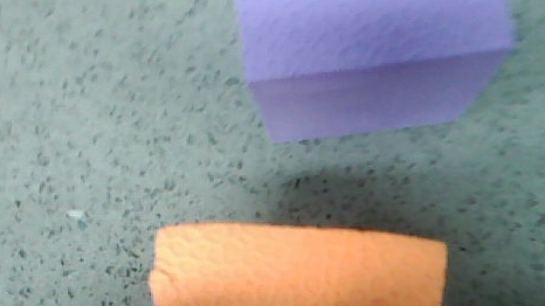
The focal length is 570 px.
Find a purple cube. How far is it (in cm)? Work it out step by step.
Location: (354, 50)
Opposite edges: (245, 55), (506, 55)
Apparent size = 506 - 245 = 261 px
Physical size ≈ 5.9 cm
Depth = focal length * physical size / apparent size = 570 * 5.9 / 261 = 12.9 cm
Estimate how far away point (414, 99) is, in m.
0.156
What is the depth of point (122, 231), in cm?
18.8
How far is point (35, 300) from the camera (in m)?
0.188
